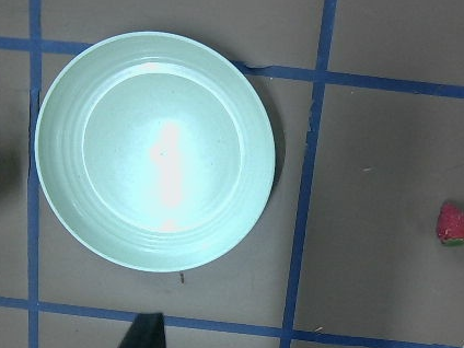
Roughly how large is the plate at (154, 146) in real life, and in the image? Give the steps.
Real span ≈ 19.7 cm
Edges: (35, 151), (274, 151)
Span in pixels = 274 − 35 = 239 px
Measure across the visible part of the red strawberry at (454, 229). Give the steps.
Real span ≈ 3.1 cm
Edges: (450, 245), (460, 210)
Span in pixels = √((460 − 450)² + (245 − 210)²) = 36 px
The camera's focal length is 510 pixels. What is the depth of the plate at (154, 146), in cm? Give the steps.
Depth = focal length × real span / span in pixels = 510 × 19.7 / 239 = 42.0 cm
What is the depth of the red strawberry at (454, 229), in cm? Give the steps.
Depth = focal length × real span / span in pixels = 510 × 3.1 / 36 = 43.9 cm
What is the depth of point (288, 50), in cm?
42.2
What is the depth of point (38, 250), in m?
0.467
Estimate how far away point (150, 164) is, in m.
0.440
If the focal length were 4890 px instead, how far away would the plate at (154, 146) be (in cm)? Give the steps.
Depth = focal length × real span / span in pixels = 4890 × 19.7 / 239 = 403.1 cm
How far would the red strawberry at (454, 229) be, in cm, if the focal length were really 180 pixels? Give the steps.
Depth = focal length × real span / span in pixels = 180 × 3.1 / 36 = 15.5 cm
